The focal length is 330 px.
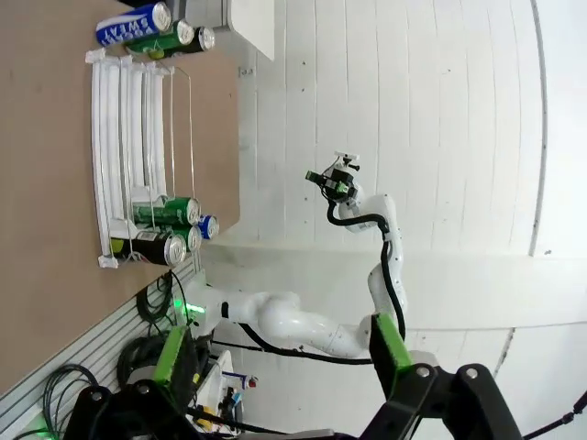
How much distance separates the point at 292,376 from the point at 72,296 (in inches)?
87.53

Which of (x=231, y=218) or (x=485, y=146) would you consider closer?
(x=231, y=218)

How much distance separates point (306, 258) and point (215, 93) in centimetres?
146.2

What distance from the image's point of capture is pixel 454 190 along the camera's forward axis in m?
1.911

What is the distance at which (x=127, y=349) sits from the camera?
781 millimetres

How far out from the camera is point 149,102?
61.3cm

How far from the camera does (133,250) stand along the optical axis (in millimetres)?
518

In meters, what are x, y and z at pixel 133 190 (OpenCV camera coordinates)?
(-0.310, -0.066, 0.594)

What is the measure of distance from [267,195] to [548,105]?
2011mm

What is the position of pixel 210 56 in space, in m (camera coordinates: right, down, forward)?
(-0.237, -0.483, 0.854)

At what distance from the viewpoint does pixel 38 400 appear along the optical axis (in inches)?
18.22

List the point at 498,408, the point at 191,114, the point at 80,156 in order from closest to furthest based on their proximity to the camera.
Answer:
the point at 498,408
the point at 80,156
the point at 191,114

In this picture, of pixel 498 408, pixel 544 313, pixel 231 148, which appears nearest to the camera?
pixel 498 408

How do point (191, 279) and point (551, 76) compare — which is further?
point (551, 76)

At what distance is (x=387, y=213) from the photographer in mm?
964

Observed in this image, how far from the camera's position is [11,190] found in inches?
12.99

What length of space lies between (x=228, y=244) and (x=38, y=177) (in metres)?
1.970

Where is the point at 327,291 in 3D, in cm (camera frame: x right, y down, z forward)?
(23.6, 45.2, 221.7)

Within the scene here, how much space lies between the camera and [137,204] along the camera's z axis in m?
0.588

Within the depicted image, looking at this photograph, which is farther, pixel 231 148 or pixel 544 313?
pixel 544 313

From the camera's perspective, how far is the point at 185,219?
1.865ft

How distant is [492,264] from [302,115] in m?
1.566

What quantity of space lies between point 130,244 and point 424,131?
1835mm
